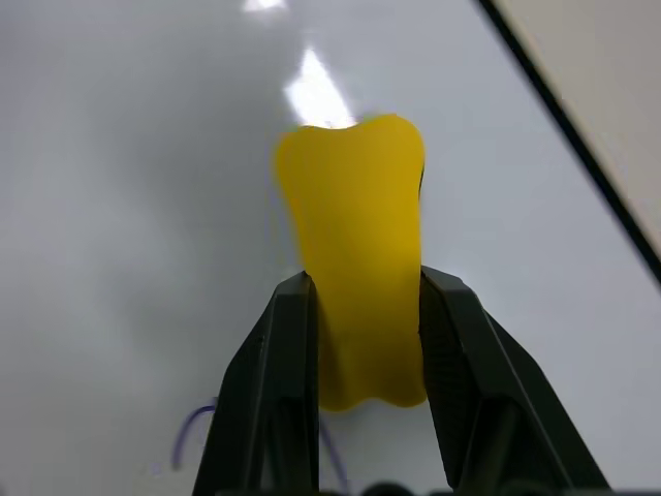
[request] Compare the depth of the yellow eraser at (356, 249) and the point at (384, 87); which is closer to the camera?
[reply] The yellow eraser at (356, 249)
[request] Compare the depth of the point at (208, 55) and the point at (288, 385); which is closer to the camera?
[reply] The point at (288, 385)
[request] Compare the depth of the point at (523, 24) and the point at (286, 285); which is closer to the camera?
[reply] The point at (286, 285)
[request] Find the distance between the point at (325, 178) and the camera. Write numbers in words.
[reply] Three inches
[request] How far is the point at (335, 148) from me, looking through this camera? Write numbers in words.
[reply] Three inches
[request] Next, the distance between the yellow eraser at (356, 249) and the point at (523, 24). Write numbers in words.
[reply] Three inches
